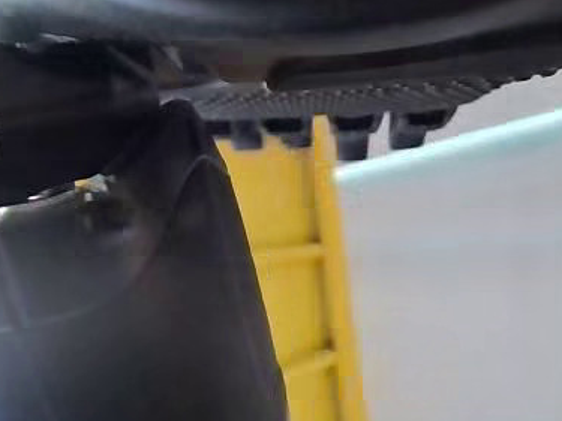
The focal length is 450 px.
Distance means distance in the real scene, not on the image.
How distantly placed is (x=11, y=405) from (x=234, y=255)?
1.48 inches

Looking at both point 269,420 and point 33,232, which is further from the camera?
point 269,420

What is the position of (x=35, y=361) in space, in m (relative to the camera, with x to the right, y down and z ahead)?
(-0.033, 0.020, 0.061)

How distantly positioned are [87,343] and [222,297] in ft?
0.067

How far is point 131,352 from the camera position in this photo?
0.064 metres

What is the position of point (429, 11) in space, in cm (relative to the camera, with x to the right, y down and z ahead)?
(1.7, -2.3, 5.3)

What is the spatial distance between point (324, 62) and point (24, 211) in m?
0.045

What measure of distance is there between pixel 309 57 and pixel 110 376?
0.052 m

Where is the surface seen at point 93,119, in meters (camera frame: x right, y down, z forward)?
(-0.027, -0.013, 0.064)

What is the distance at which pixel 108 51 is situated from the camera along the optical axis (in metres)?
0.062

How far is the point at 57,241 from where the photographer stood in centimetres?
5.7

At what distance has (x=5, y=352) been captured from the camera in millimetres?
62

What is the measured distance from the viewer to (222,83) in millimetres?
69

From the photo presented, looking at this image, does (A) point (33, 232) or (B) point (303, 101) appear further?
(B) point (303, 101)

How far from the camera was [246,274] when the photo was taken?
0.254ft

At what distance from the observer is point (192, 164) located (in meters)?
0.068

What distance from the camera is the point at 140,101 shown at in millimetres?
65

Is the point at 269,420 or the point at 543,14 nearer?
the point at 543,14

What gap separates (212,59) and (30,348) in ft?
0.149

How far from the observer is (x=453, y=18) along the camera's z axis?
0.053 meters
